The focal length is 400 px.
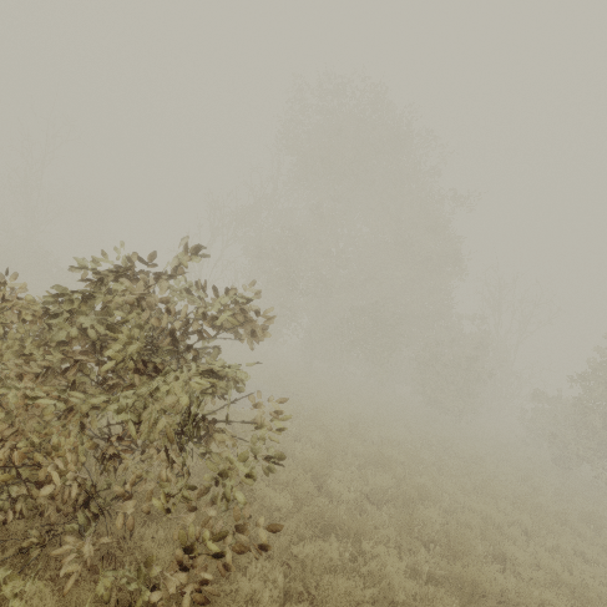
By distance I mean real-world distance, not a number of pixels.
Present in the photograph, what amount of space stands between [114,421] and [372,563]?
5215 mm

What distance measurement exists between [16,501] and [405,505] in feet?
24.0

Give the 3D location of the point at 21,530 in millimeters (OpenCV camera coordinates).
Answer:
(-2684, 2162, 3461)

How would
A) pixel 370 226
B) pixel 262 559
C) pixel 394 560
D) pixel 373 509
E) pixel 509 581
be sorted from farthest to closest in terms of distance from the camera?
pixel 370 226
pixel 373 509
pixel 509 581
pixel 394 560
pixel 262 559

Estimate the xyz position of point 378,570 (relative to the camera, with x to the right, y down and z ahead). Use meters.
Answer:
(1.06, 3.83, 5.60)

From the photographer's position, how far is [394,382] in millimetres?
31399

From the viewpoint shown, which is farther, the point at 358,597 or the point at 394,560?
the point at 394,560

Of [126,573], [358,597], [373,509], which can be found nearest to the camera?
[126,573]

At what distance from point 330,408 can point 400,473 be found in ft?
22.9

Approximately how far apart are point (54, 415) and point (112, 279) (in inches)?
56.2

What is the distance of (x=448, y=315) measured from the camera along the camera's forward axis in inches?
1015

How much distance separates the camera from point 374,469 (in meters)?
10.3

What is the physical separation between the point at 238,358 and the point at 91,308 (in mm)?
20481

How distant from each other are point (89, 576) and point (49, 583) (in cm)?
36

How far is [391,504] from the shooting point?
8.18 m

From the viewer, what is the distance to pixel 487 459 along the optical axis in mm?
15072

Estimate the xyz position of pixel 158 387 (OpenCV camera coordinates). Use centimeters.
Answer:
(-134, 77, 354)

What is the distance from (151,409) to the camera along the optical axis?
10.7 feet

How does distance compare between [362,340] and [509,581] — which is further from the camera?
[362,340]

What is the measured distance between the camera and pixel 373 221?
26.2 metres

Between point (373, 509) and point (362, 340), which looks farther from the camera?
point (362, 340)

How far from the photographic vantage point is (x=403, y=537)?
660 centimetres

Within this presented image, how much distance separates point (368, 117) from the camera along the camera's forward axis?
75.0 feet
